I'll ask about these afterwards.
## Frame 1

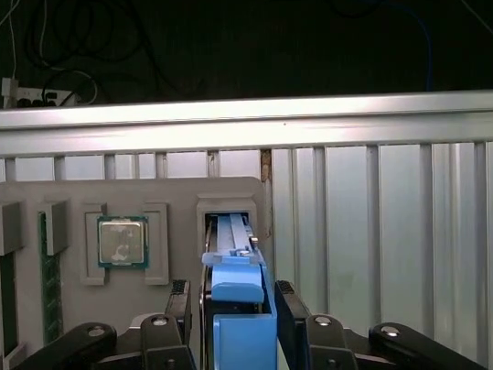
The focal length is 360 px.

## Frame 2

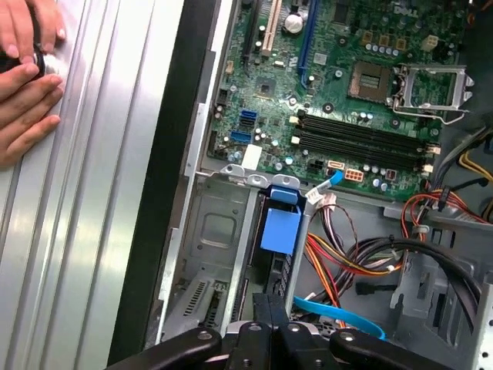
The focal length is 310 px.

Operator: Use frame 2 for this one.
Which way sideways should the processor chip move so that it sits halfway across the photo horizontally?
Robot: left
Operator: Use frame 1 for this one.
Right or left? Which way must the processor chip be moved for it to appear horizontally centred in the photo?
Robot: right
